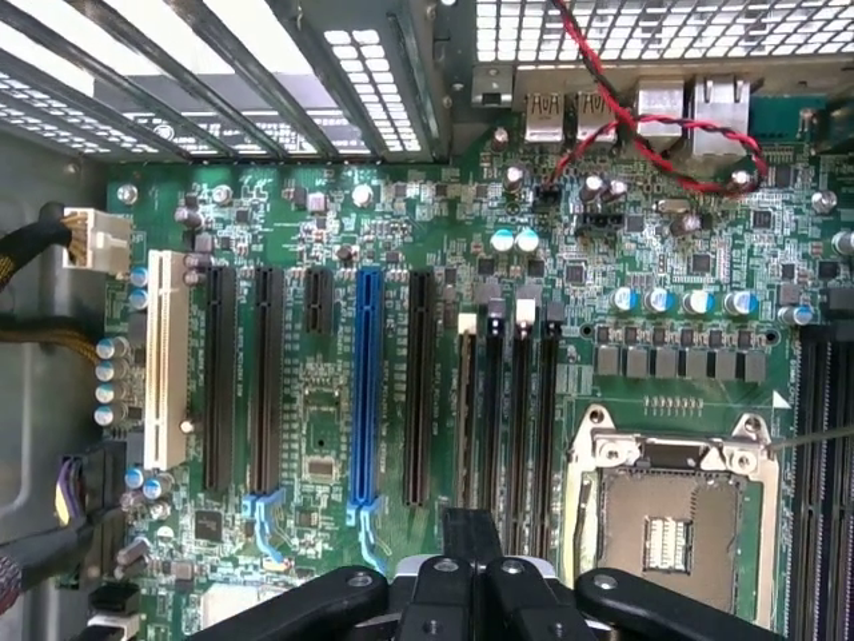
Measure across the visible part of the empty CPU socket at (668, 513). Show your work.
True size: about 7.7 cm
Endpoints: (566, 507), (777, 520)
Size in the image = sqrt((777 - 566)^2 + (520 - 507)^2) = 211 px
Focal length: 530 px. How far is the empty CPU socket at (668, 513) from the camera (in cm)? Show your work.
Distance = focal length * true size / size in the image = 530 * 7.7 / 211 = 19.3 cm
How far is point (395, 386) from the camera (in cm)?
20.8
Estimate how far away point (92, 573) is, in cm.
20.6
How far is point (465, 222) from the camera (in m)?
0.20
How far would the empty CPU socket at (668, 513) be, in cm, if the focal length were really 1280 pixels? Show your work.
Distance = focal length * true size / size in the image = 1280 * 7.7 / 211 = 46.7 cm
